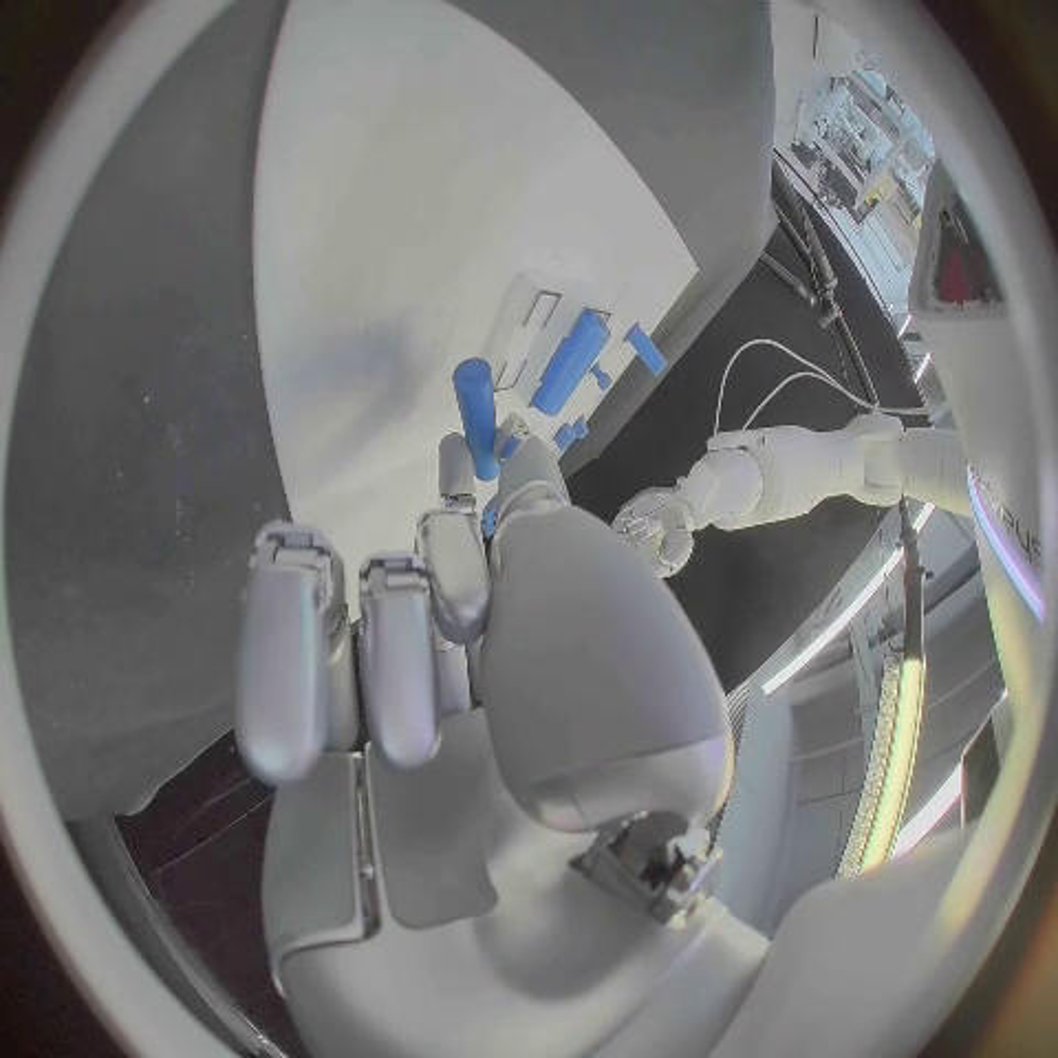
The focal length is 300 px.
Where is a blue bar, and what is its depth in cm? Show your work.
Location: (583, 347)
Edges: (538, 409), (601, 318)
Span in the image = sqrt((601 - 538)^2 + (409 - 318)^2) = 111 px
Real span ≈ 6.2 cm
Depth = focal length * real span / span in the image = 300 * 6.2 / 111 = 16.8 cm
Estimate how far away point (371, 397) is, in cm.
11.9
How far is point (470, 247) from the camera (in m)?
0.095
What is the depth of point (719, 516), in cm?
34.6
